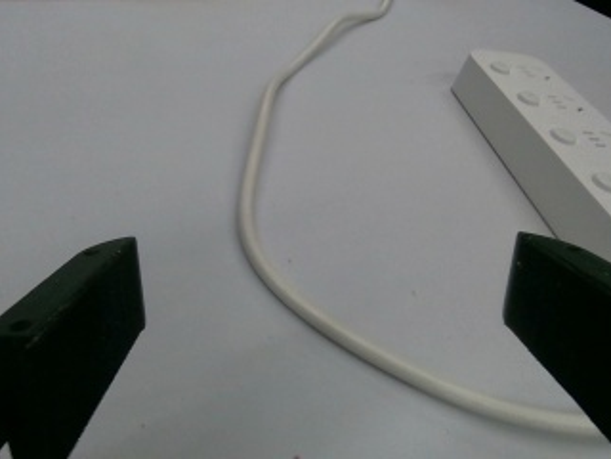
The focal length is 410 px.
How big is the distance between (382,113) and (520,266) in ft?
0.706

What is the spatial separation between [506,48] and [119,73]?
373 millimetres

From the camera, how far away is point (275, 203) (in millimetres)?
207

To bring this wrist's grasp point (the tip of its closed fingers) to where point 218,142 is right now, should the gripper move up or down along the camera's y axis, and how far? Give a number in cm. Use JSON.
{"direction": "up", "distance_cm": 5.6}

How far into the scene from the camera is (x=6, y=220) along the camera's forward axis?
0.166 m

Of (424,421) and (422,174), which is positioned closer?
(424,421)

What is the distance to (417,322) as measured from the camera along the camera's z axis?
0.580 ft

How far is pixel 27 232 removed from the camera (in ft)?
0.541

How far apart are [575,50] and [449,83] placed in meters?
0.223

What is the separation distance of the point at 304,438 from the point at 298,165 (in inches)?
5.60

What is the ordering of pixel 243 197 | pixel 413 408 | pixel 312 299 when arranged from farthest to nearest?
1. pixel 243 197
2. pixel 312 299
3. pixel 413 408

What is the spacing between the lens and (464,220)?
22.9cm

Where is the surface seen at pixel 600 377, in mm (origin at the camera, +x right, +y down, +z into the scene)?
(51, 26, 74)

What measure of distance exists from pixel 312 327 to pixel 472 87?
0.236 m

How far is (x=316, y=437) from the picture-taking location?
0.137 m

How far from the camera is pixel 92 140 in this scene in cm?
21.1

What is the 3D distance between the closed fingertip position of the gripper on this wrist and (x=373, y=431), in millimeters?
72

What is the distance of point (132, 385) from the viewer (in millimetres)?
134

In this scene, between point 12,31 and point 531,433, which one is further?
point 12,31

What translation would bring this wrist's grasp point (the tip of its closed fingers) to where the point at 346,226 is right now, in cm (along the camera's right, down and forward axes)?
(1.7, -0.8, 9.4)

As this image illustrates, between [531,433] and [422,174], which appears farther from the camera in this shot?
[422,174]

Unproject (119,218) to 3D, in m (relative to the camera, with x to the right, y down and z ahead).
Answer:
(-0.083, -0.005, 0.180)

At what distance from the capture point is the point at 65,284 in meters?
0.070

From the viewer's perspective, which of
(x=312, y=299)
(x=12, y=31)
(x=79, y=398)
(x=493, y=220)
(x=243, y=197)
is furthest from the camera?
(x=12, y=31)

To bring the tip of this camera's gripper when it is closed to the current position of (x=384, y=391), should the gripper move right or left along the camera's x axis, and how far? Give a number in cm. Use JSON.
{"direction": "right", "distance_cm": 2.5}

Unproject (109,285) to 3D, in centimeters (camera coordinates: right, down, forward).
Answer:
(-3.8, 1.1, 7.8)

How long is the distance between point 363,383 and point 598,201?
6.08 inches
